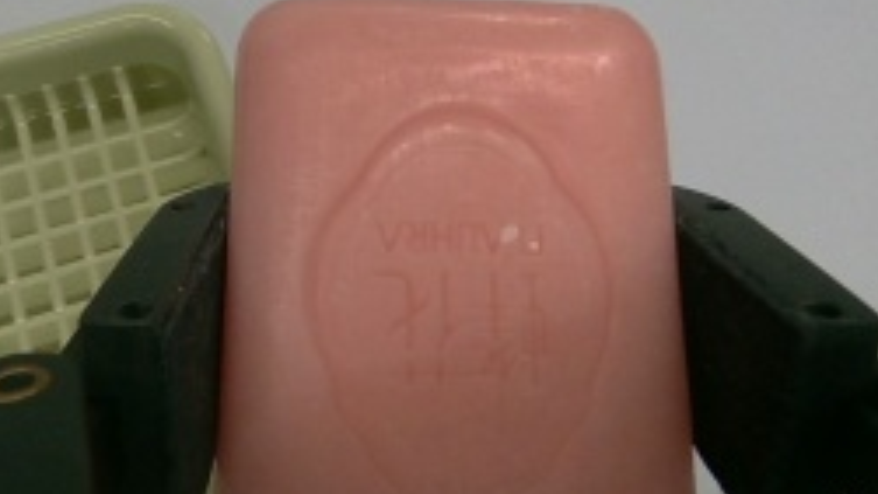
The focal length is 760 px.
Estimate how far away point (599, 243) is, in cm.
8.2
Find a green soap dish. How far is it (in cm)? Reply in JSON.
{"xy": [33, 134], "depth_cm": 18.3}
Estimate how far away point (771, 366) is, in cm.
7.1
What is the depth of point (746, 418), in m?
0.08
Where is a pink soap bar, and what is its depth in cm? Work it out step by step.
Location: (456, 443)
Edges: (229, 306), (676, 306)
Size in pixels = 676 - 229 = 447 px
Actual size ≈ 4.9 cm
Distance from the camera = focal length × actual size / size in pixels = 760 × 4.9 / 447 = 8.3 cm
